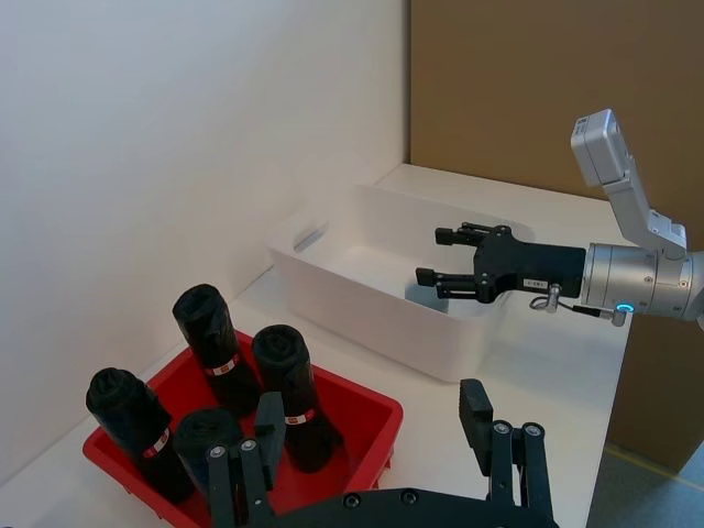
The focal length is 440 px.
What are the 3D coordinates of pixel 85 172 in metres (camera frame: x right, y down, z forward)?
(-0.262, -0.084, 0.419)

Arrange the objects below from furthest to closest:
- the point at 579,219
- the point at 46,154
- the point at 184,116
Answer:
the point at 579,219 → the point at 184,116 → the point at 46,154

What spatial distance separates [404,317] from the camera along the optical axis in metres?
0.45

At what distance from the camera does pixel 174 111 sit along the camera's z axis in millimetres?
482

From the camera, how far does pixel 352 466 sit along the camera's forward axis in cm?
42.0

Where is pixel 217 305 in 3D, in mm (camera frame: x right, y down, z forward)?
(-122, 42, 386)

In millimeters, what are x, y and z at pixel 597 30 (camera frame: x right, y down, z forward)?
(376, -352, 663)

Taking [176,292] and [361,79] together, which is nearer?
[176,292]

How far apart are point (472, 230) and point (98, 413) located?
374 millimetres

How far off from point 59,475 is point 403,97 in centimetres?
83.8

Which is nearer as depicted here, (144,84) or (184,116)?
(144,84)

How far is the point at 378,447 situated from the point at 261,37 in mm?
504

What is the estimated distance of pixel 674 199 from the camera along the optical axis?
720 mm

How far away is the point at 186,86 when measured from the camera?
48.6 centimetres

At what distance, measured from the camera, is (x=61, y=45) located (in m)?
0.38

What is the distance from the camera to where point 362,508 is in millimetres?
130

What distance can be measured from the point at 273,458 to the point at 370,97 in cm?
75.0

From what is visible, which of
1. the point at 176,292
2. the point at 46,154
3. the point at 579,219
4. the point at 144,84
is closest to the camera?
the point at 46,154

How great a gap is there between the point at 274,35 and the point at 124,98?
0.766 feet

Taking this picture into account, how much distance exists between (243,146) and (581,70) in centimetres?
55.6

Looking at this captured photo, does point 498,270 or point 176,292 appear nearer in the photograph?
point 498,270

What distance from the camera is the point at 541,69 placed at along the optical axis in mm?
733

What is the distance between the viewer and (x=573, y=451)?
0.42 m
